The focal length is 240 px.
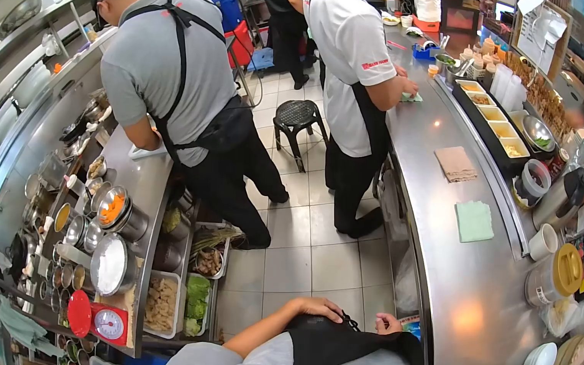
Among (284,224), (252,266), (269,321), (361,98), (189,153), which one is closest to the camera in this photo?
(269,321)

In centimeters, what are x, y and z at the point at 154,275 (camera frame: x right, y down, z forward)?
(-65.7, 45.9, 92.6)

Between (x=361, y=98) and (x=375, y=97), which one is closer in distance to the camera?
(x=375, y=97)

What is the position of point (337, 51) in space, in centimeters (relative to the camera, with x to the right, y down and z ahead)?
(12.3, -34.5, 54.5)

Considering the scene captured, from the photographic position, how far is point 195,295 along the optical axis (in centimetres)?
107.7

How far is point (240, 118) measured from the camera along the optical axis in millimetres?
860

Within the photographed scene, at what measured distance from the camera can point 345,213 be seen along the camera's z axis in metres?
1.36

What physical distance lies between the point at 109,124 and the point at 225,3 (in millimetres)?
1996

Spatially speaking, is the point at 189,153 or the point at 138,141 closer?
the point at 138,141

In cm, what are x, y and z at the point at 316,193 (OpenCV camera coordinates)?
(18.1, 8.2, 175.8)

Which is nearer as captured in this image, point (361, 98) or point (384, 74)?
point (384, 74)

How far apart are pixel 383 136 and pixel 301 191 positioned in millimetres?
1017

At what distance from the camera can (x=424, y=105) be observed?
856mm

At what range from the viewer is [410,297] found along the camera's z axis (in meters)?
1.00

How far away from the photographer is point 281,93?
2723mm

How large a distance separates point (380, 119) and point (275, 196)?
106.5 centimetres

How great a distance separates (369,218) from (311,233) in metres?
0.40

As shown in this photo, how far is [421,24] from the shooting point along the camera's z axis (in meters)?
1.26

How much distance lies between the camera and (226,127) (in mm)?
805

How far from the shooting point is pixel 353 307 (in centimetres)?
121.8

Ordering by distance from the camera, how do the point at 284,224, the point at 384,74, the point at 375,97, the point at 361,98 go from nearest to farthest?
the point at 384,74, the point at 375,97, the point at 361,98, the point at 284,224

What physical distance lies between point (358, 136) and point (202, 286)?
1.09 metres

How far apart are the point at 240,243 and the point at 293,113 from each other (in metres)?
0.97
